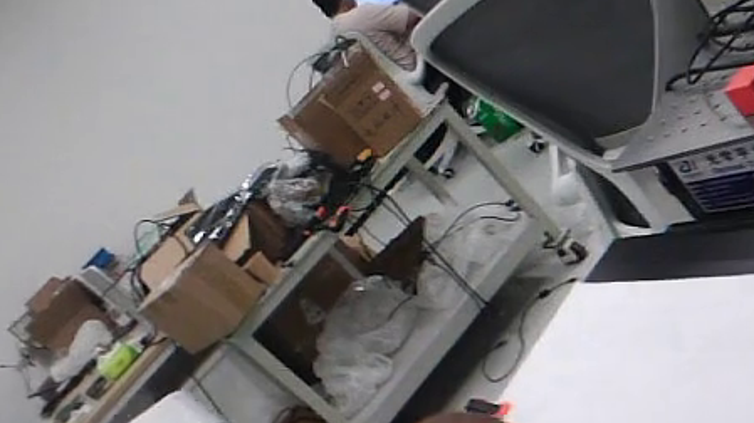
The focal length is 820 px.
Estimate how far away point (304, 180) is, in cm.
252.6
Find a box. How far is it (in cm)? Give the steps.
Location: (202, 304)
Edge pixels: (172, 336), (234, 263)
Size in pixels = √((234 - 172)² + (336 - 263)²) = 96 px
True size ≈ 29.3 cm
Distance = focal length × true size / size in pixels = 820 × 29.3 / 96 = 250.3 cm
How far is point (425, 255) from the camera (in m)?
2.993
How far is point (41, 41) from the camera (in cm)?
339.6
